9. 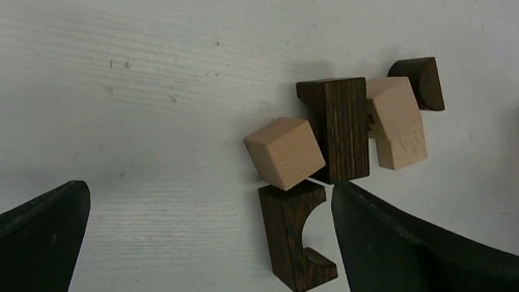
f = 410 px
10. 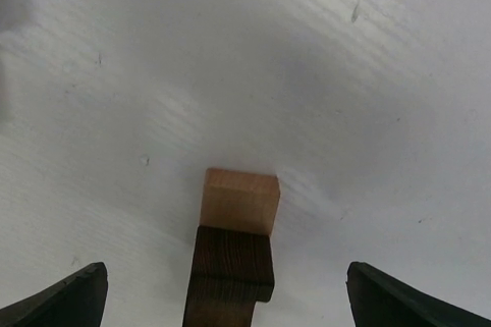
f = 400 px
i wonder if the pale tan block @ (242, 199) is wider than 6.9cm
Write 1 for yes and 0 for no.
0
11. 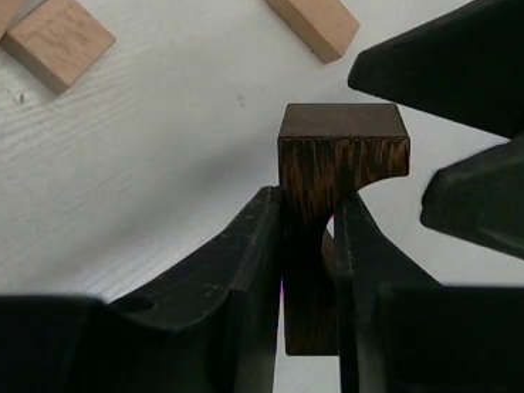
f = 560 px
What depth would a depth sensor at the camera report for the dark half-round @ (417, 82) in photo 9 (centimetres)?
25.4cm
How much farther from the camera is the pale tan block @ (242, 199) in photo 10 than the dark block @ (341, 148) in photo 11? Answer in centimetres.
2.9cm
